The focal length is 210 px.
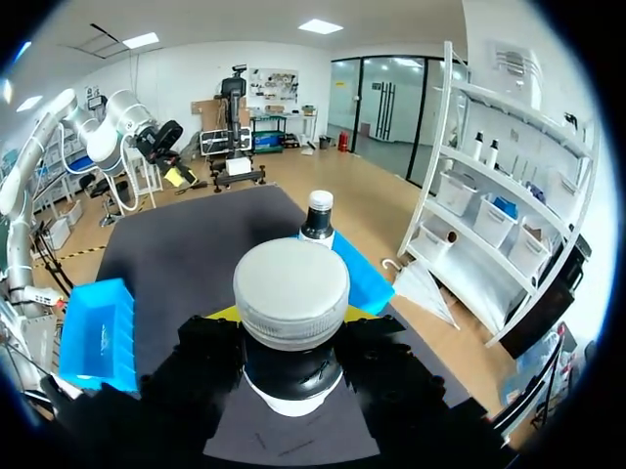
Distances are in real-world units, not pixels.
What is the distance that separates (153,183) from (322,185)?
2455 mm

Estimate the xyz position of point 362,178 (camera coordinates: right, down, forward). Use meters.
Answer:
(0.956, -0.798, 3.105)

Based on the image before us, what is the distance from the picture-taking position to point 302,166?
3.296 meters

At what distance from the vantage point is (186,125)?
3.272 m

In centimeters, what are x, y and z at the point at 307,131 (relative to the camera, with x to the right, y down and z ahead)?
(14.2, -235.4, 461.1)

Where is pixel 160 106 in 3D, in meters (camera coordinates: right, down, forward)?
(-2.705, -2.348, 2.769)

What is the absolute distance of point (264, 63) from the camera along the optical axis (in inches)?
126.84

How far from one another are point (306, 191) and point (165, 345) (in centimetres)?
242.0

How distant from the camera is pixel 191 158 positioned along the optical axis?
11.281 ft

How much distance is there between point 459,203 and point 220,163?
2.921m

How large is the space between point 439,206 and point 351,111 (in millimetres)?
3569

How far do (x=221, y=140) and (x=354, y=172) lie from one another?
7.656ft

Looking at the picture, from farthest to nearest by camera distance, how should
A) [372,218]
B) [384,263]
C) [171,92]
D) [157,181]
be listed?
[171,92], [157,181], [372,218], [384,263]

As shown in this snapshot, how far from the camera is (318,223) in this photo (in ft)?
1.148

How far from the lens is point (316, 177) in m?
2.968

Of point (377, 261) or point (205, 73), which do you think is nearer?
point (377, 261)

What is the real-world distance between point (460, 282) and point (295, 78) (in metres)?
4.721

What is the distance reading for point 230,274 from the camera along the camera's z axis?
444mm

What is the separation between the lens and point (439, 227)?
1.364 m

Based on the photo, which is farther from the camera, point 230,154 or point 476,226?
point 230,154

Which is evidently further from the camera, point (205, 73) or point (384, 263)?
point (205, 73)

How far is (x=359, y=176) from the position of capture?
10.344ft

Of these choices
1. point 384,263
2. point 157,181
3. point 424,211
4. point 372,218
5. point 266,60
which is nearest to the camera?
point 424,211
